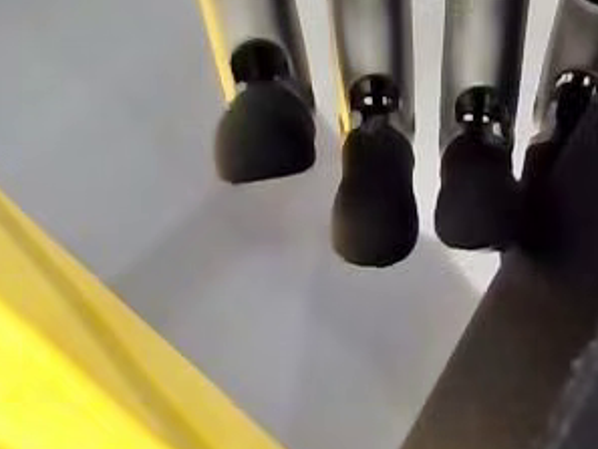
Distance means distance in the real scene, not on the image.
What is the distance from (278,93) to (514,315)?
0.066 metres

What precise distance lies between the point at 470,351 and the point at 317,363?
664 mm

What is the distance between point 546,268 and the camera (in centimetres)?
9.6

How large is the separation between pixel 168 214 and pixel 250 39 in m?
0.648

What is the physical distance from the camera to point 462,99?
0.114m

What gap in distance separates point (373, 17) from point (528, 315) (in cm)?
5.7

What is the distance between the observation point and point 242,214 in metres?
0.760

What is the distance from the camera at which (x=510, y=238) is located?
0.344ft

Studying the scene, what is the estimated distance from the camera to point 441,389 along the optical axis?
0.410 ft

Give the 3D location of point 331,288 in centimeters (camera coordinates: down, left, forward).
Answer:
(7.9, -4.0, 77.0)

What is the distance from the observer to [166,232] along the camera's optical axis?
74.8cm

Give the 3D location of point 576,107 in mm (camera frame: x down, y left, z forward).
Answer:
(-18, -42, 92)

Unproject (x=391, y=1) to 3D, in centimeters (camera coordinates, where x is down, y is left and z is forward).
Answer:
(-3.7, -1.6, 10.6)

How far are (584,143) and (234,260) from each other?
2.229 feet

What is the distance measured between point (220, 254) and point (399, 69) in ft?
2.066

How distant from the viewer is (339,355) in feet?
2.525

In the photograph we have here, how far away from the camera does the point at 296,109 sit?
0.140 metres

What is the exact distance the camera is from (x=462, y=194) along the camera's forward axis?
106 millimetres
